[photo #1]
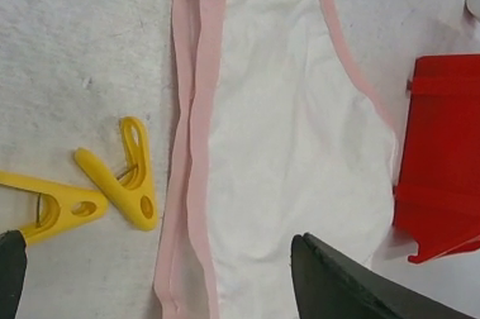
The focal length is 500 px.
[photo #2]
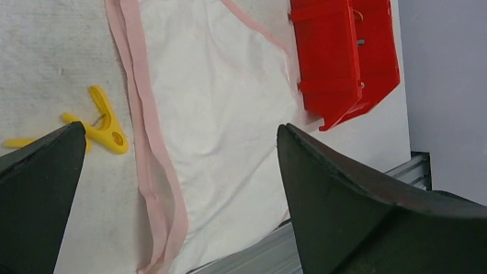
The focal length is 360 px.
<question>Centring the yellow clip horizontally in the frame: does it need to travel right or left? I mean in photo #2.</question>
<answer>right</answer>
